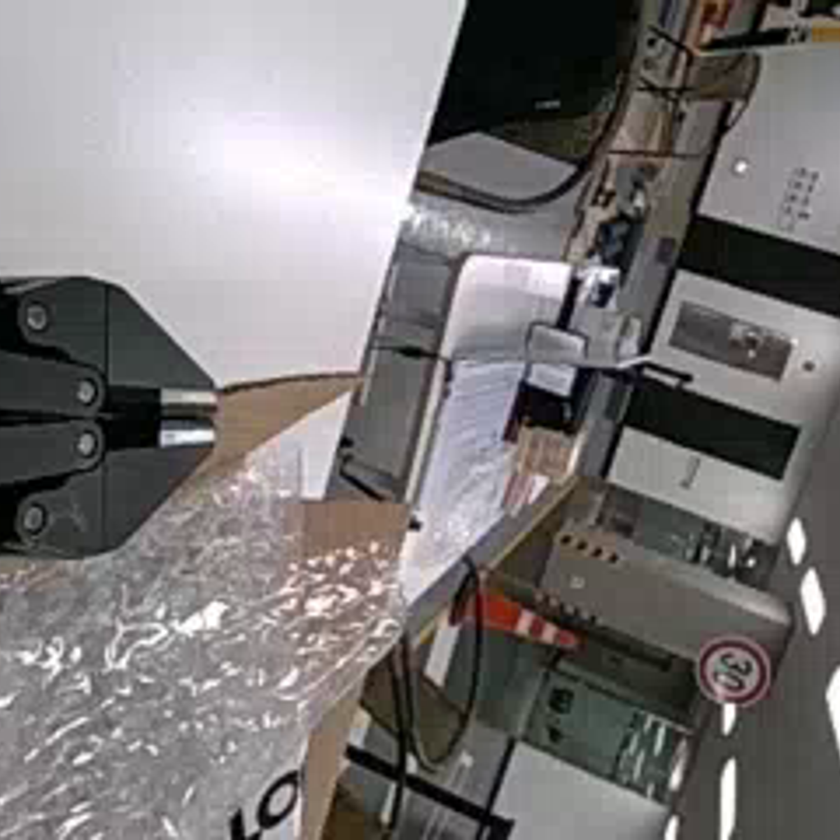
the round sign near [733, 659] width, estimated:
44.9 cm.
